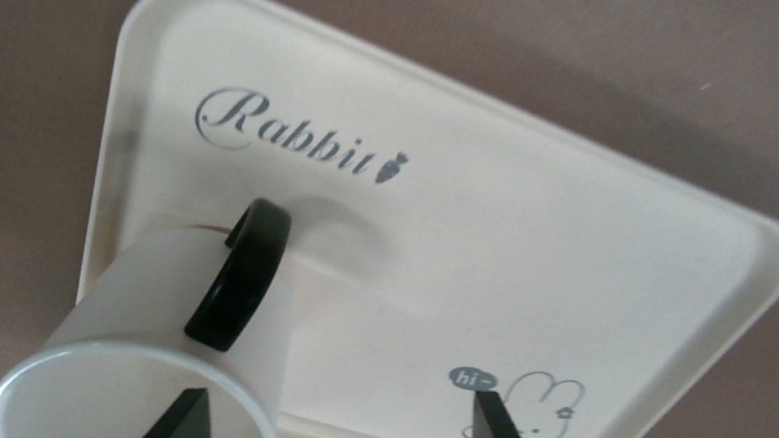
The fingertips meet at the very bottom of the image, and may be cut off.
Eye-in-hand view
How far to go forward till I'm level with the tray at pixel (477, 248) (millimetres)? 70 mm
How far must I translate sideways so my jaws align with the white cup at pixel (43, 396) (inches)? left: 4.0 in
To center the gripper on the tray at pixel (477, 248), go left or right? right
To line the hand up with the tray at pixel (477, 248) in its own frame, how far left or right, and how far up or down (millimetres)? right: 59 mm; up: 50 mm
